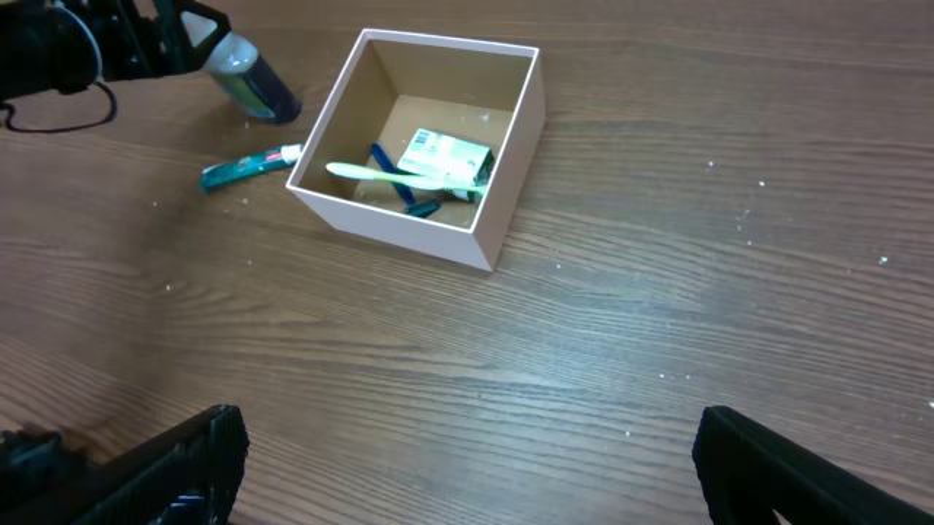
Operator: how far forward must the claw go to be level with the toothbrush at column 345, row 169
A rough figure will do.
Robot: 393 mm
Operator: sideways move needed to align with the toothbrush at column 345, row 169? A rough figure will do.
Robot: 120 mm to the left
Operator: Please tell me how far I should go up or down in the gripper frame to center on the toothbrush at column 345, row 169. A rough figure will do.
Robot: 42 mm down
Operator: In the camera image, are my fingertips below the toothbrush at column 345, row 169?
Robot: yes
